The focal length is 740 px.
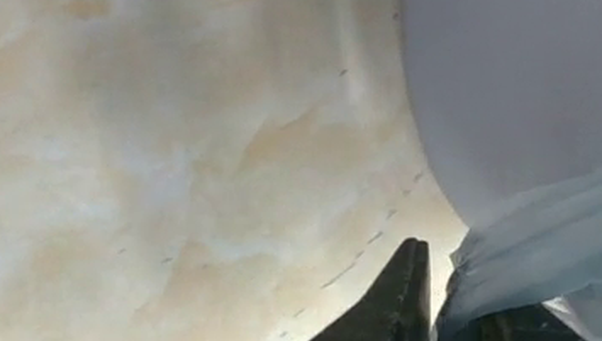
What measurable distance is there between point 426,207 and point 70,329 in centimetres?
8.9

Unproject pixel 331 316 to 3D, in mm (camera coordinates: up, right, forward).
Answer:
(-37, 8, 189)

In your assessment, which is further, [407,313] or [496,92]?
[496,92]

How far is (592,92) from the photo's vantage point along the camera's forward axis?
0.15 m

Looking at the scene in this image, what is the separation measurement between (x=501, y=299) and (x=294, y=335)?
0.285 feet

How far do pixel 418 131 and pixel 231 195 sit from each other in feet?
0.17

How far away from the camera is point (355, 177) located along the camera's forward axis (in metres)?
0.18

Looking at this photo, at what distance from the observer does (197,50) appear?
15.6 centimetres

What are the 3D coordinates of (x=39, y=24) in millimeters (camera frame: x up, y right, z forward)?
(26, -45, 142)

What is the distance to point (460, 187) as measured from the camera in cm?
18.5

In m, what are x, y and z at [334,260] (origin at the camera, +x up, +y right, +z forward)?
(-0.022, 0.009, 0.185)

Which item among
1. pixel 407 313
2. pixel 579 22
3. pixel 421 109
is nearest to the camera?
pixel 407 313

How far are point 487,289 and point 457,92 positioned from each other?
73 millimetres

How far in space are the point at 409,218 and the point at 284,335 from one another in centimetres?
4.4

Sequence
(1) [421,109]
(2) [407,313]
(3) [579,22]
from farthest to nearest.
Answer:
(1) [421,109], (3) [579,22], (2) [407,313]

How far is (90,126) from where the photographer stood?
5.93 inches

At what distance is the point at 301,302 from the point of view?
0.603 feet

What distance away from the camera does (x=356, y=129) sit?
0.584 feet

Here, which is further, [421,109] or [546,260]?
[421,109]

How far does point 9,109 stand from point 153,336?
0.06 meters

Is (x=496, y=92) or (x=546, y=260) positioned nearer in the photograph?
(x=546, y=260)

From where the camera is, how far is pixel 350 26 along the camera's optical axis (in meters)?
0.17

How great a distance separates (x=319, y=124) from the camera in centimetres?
17.3
